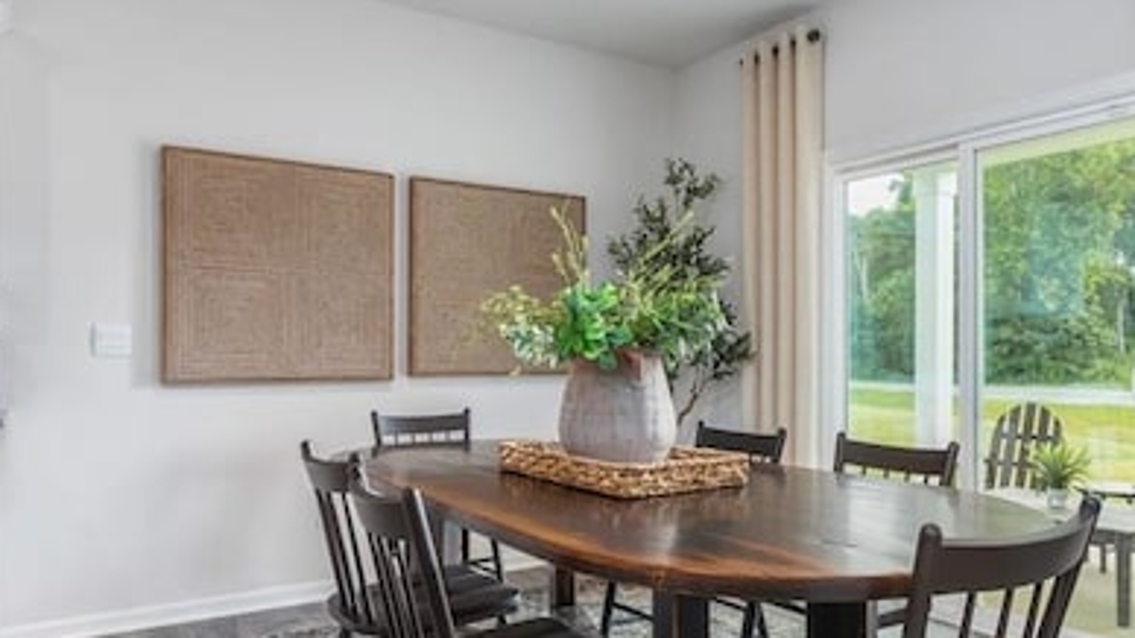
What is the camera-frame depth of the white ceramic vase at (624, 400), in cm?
218.8
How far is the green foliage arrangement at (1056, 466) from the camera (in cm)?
337.1
